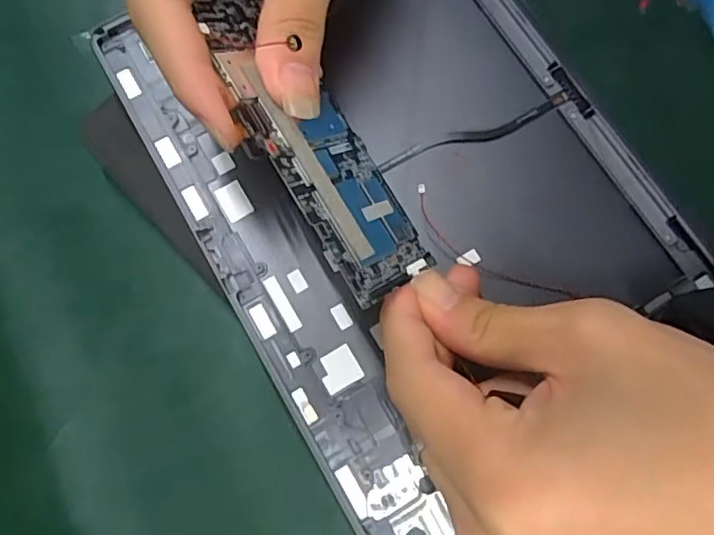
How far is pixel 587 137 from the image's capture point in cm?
24.5

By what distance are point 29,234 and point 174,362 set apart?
8.5 cm

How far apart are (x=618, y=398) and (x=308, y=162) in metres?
0.11

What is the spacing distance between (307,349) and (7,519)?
0.441 ft

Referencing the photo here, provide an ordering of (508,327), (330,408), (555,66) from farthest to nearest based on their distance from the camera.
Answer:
(555,66), (330,408), (508,327)

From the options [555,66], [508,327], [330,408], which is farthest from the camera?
[555,66]

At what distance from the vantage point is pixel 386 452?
0.22m

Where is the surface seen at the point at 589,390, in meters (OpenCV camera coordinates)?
(0.063, 0.033, 0.163)

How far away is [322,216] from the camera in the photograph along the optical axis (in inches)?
7.37

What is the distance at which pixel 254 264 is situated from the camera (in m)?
0.23

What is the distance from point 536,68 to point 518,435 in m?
0.16

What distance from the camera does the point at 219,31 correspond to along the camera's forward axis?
7.60 inches

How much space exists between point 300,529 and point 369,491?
43 millimetres

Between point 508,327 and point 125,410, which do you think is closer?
point 508,327

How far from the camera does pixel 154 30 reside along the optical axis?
0.17 meters

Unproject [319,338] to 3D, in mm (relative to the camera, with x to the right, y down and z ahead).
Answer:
(-14, 27, 227)

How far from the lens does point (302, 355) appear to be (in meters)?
0.23

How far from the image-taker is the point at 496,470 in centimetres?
15.0

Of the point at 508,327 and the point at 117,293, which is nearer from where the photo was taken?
the point at 508,327

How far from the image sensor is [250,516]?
0.24 meters

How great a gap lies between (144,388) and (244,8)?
0.519 feet

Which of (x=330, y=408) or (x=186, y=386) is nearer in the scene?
(x=330, y=408)

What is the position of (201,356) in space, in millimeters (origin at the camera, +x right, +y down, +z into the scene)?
(-66, 38, 253)
